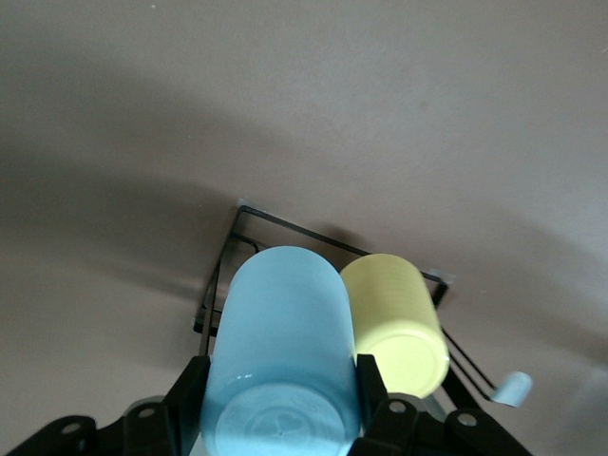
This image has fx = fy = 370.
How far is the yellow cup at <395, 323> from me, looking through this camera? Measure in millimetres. around 204 millimetres
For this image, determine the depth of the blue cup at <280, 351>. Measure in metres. around 0.135 metres
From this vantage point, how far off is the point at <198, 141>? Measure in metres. around 0.307 metres
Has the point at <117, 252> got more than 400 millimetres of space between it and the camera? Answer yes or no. no
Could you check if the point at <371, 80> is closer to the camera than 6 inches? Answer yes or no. no
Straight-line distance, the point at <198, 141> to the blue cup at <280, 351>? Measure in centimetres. around 22.5 centimetres
